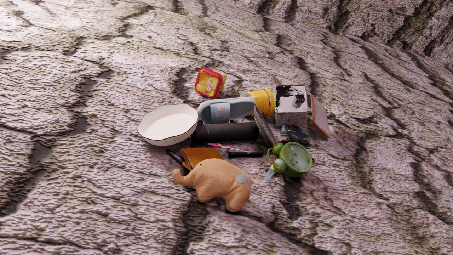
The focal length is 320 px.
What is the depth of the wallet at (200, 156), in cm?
101.8
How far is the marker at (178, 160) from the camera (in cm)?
100.8
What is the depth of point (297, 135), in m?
1.264
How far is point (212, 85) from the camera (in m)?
1.350
